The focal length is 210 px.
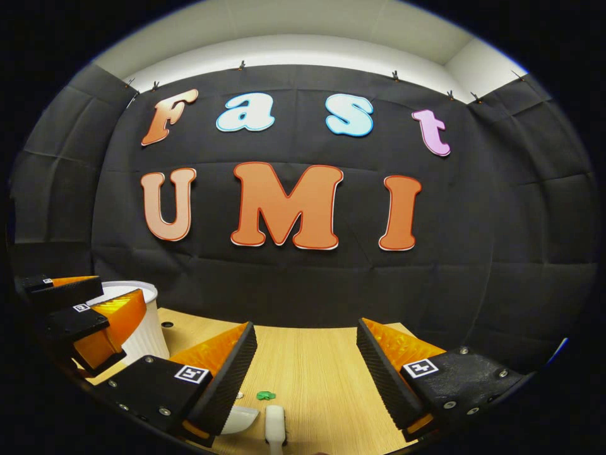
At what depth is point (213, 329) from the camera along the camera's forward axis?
62.9cm

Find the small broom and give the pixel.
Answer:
(274, 428)

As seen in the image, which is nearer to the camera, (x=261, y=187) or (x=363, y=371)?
(x=363, y=371)

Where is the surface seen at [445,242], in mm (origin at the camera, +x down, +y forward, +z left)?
(66, 690, -595)

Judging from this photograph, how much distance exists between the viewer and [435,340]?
675 millimetres

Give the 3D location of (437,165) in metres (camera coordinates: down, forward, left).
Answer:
(-0.298, 0.679, -0.569)

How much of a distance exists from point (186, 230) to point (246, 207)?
0.260 metres

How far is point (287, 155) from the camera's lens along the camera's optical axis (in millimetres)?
658

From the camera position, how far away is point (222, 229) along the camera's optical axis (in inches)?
26.28

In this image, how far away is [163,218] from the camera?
2.176 feet

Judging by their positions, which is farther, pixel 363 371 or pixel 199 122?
pixel 199 122

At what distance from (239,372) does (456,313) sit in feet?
3.278

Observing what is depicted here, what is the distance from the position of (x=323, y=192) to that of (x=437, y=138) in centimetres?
63.5

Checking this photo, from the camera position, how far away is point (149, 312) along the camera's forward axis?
0.340 metres

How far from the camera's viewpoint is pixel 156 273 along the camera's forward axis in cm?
67.2

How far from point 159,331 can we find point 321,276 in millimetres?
559

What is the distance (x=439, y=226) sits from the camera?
688 millimetres

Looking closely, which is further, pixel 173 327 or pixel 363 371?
pixel 173 327
